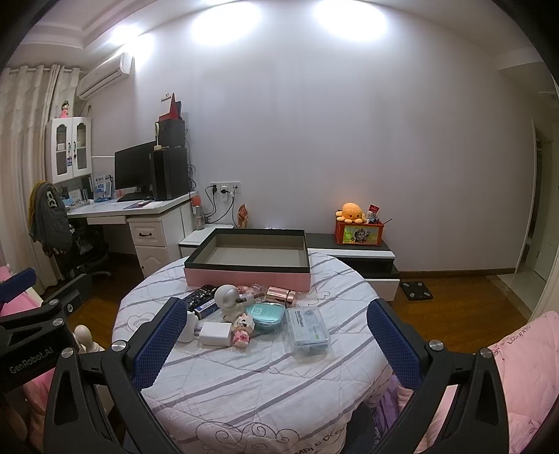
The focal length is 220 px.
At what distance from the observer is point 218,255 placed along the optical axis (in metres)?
0.613

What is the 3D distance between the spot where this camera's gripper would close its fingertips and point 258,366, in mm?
207

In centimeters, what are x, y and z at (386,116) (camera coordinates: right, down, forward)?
(83.3, -92.4, 126.6)

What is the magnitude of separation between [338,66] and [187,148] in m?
1.349

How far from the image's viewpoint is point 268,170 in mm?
1540

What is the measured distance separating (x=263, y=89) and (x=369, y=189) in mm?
1097

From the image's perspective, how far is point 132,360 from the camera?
0.183ft

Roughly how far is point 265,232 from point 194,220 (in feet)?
3.698

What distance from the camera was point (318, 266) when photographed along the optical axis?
0.547 meters

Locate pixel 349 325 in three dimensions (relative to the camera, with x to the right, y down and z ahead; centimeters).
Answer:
(13.3, 15.3, 34.5)

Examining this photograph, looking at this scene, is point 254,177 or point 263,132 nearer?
point 263,132

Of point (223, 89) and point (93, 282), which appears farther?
point (93, 282)

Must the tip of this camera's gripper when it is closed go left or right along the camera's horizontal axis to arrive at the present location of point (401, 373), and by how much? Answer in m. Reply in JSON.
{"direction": "right", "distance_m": 0.051}

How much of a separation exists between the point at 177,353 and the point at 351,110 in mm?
1669

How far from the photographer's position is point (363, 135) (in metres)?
1.352

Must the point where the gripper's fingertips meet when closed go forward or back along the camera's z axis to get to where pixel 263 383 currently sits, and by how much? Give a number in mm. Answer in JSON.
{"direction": "forward", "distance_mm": 114}

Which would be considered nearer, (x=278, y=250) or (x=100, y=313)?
(x=278, y=250)

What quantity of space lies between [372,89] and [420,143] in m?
0.559

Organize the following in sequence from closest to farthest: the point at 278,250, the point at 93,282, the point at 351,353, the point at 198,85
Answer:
the point at 351,353, the point at 278,250, the point at 198,85, the point at 93,282

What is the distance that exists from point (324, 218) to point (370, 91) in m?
1.082

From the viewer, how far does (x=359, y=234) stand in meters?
1.401

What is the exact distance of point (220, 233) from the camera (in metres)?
0.670

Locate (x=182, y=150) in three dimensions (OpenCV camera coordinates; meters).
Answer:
(-0.693, -0.666, 1.412)

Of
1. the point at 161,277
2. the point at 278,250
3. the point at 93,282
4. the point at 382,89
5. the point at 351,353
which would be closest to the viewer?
the point at 351,353

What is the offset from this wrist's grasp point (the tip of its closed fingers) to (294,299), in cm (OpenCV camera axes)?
(3.5, 7.4, 25.8)

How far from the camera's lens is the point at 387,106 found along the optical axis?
4.046 ft

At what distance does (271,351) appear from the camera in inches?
11.84
